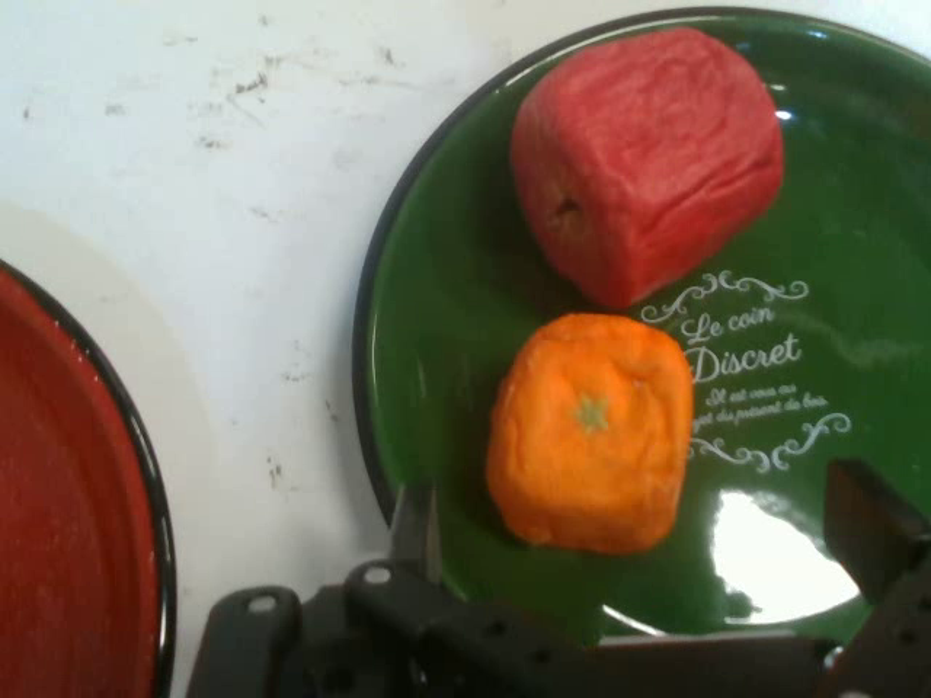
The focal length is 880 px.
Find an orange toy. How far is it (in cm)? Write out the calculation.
Location: (592, 410)
Opposite edges: (574, 547), (606, 315)
Size in the image = sqrt((606 - 574)^2 + (547 - 315)^2) = 234 px
Physical size ≈ 6.3 cm
Depth = focal length * physical size / size in the image = 880 * 6.3 / 234 = 23.7 cm
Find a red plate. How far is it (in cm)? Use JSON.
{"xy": [85, 531], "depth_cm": 24.7}
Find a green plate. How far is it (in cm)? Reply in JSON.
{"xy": [825, 282], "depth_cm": 28.2}
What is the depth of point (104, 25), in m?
0.32
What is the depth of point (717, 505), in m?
0.26
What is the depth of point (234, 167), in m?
0.30
